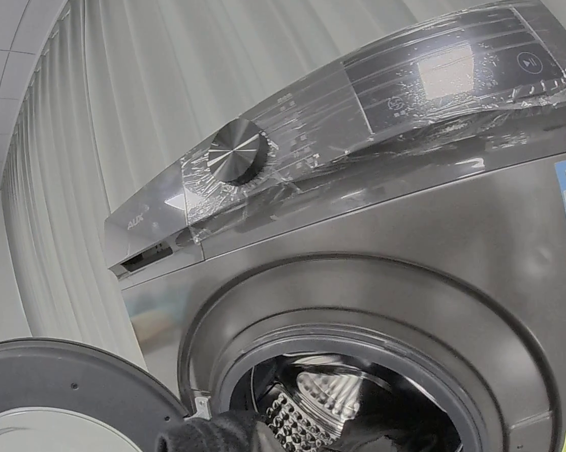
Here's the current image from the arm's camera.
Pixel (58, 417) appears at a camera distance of 18.3 cm.
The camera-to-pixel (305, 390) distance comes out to 54.6 cm.
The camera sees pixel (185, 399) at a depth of 31.0 cm.
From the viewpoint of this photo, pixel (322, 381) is 52.9 cm away.
